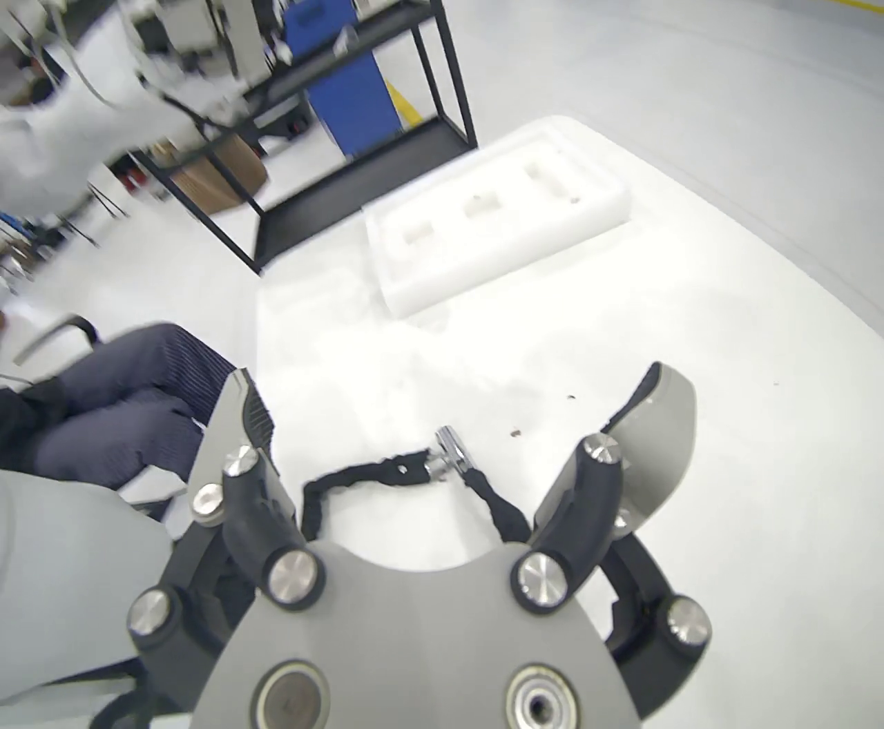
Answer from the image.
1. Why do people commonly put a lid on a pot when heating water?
A lid traps heat and steam, so the water boils sooner.
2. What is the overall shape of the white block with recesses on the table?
A rectangular slab
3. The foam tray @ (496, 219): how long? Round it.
The longest visible dimension of the foam tray @ (496, 219) is 12 inches.
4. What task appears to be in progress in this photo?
A robotic gripper appears to be positioned to pick up or handle an item on a white table.
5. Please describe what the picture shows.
The picture shows a two-fingered gripper above a white table holding a black, fabric-covered item with a metal fitting and a white block with recesses, with a black cart and a seated person nearby.
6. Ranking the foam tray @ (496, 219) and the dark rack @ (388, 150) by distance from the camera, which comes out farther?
Checking the foam tray @ (496, 219) against the dark rack @ (388, 150), the farther from the camera turns out to be the dark rack.
